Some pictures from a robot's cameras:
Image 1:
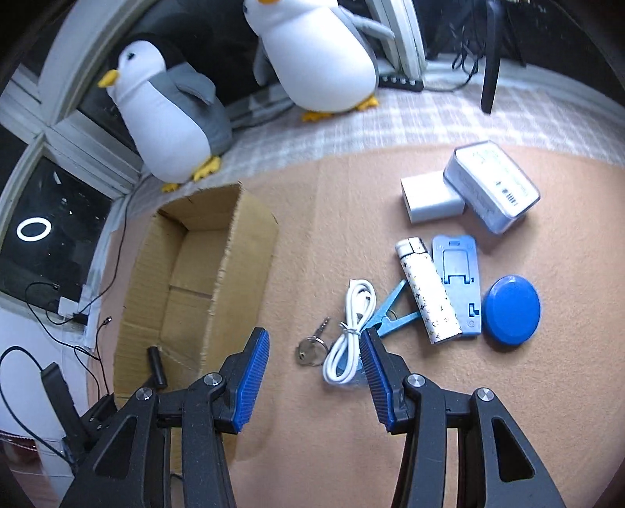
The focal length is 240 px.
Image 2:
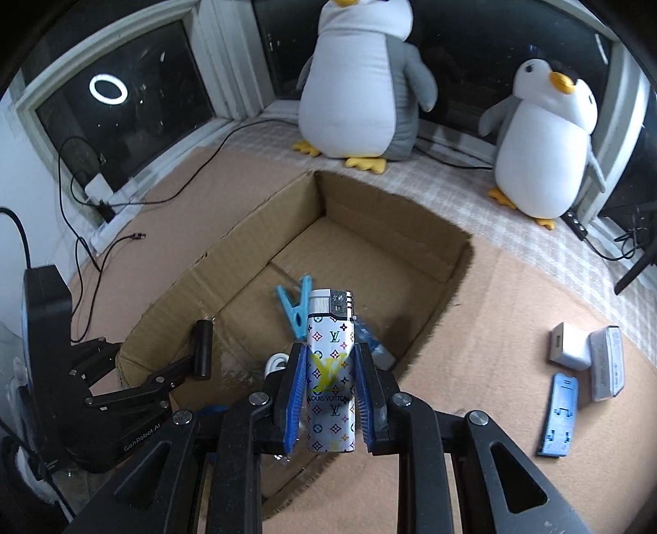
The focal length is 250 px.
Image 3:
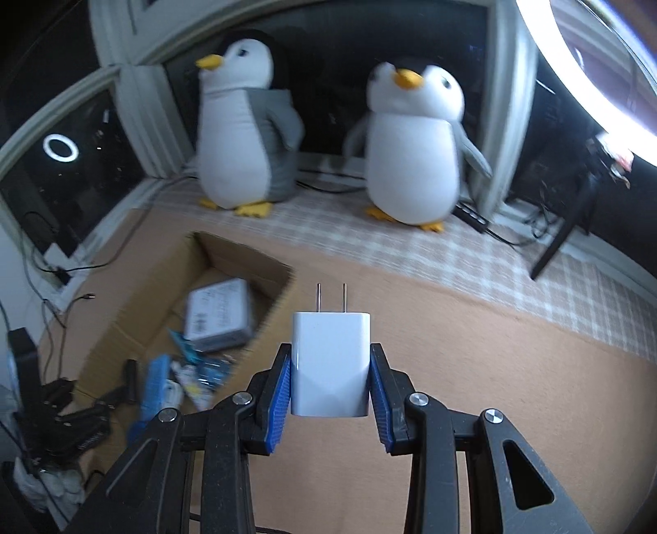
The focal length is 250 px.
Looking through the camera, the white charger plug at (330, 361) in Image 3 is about 10.2 cm away.
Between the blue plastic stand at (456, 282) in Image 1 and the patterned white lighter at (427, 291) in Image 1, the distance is 2.8 cm.
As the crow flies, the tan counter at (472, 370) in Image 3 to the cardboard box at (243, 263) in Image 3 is 25.3 cm.
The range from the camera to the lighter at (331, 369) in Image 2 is 10.8 cm.
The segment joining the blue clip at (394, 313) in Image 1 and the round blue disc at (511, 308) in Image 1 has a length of 9.0 cm.
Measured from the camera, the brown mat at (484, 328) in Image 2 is 19.1 cm away.
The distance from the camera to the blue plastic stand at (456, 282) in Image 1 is 15.3 cm.
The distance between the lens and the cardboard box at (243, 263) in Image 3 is 25.6 cm.
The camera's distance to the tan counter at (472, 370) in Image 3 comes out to 20.1 cm.
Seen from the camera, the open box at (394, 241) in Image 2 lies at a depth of 22.3 cm.
